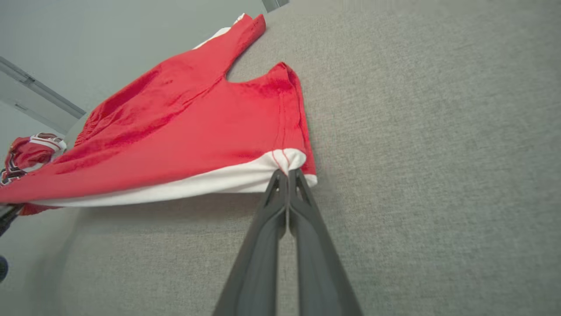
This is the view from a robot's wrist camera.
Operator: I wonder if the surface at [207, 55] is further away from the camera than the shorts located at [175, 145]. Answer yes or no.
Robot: yes
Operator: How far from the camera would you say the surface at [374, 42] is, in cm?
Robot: roughly 19.6 cm
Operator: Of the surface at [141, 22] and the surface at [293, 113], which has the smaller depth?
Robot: the surface at [293, 113]
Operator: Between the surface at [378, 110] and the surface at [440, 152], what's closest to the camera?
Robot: the surface at [440, 152]
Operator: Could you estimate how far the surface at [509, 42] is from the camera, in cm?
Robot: roughly 14.3 cm
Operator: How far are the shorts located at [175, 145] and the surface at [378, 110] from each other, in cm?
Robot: roughly 18.3 cm
